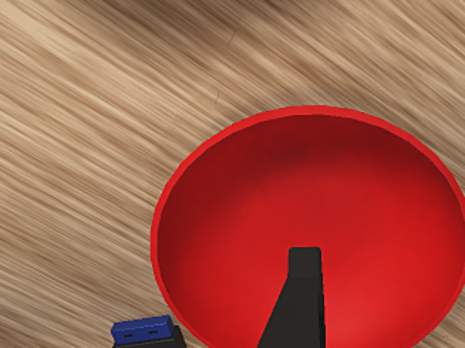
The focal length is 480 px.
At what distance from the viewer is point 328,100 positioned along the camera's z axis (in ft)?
0.727

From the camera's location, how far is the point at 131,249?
27.2 centimetres

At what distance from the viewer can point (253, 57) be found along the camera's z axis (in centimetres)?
21.9

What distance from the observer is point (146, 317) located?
291 millimetres

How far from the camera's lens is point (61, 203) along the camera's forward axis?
0.265m
